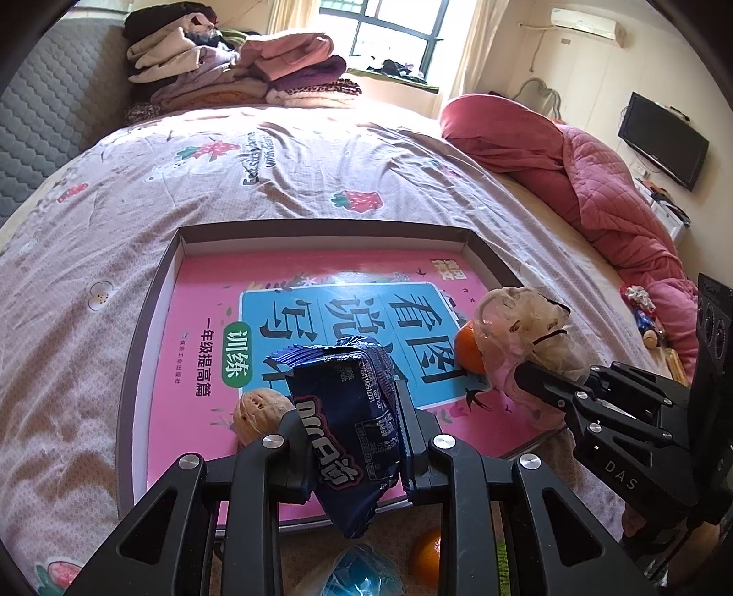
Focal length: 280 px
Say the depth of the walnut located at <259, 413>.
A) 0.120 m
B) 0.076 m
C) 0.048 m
A
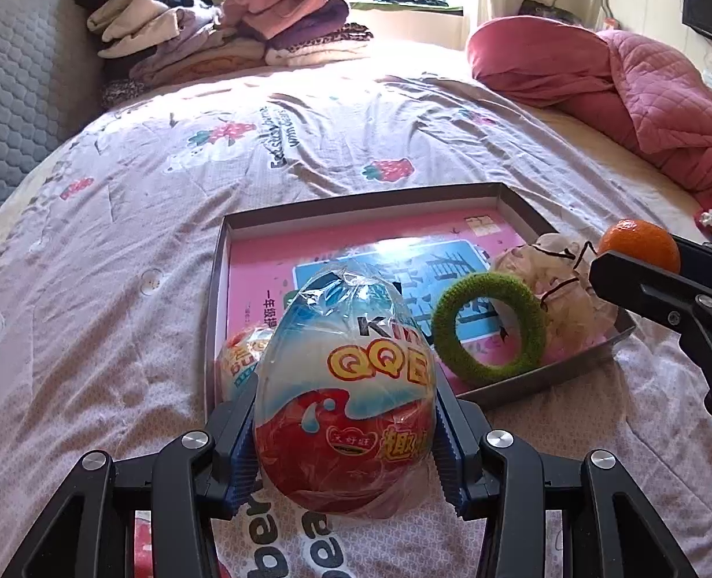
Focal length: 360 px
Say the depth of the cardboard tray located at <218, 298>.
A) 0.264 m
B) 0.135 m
A
